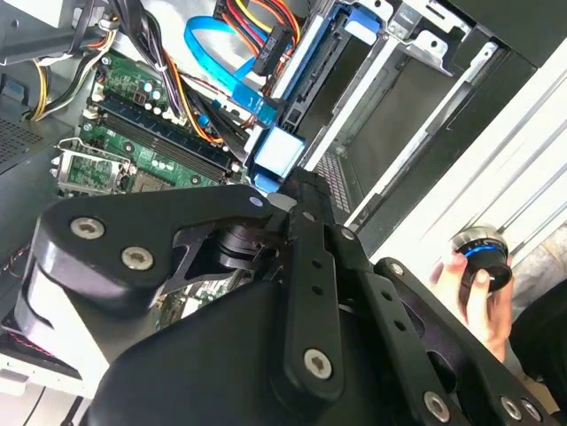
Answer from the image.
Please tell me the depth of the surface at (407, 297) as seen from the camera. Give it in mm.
112

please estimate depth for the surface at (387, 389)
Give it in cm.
7.2

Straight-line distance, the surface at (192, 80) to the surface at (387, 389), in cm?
27.8

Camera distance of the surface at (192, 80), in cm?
28.9

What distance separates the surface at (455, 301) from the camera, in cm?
40.2

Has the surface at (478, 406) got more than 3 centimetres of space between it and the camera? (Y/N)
Y.

